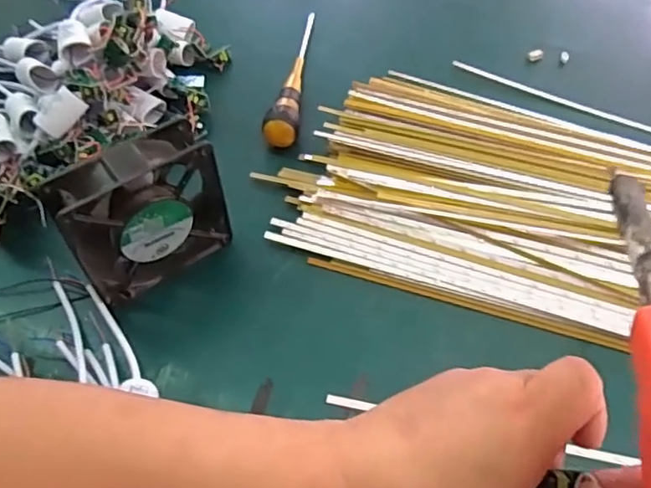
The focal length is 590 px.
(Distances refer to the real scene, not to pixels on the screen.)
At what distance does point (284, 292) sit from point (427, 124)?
207mm

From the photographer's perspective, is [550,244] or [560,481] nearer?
[560,481]

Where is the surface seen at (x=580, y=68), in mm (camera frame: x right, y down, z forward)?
(290, -200, 669)

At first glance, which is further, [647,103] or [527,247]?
[647,103]

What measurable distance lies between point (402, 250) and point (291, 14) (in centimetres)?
40.1

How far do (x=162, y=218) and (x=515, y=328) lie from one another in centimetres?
28.7

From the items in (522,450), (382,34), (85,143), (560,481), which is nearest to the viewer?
(522,450)

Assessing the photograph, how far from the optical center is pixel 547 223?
19.35 inches

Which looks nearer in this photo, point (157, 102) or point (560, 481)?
point (560, 481)

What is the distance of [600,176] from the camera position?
500mm

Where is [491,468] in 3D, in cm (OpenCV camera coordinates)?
(6.2, 8.3, 21.8)

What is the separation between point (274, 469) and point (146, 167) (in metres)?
0.260

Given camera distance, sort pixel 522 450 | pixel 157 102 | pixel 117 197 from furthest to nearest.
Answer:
pixel 157 102, pixel 117 197, pixel 522 450

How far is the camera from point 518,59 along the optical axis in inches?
26.74

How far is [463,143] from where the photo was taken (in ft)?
1.751

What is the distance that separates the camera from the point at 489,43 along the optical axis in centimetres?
69.2

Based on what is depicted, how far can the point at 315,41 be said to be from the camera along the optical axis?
702 mm

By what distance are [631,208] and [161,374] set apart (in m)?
0.334

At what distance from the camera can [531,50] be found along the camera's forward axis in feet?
2.245

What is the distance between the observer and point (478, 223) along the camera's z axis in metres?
0.501

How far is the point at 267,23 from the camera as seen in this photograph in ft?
2.423

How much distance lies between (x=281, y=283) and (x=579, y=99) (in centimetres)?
39.5

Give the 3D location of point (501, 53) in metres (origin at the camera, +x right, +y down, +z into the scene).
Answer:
(0.205, -0.222, 0.685)
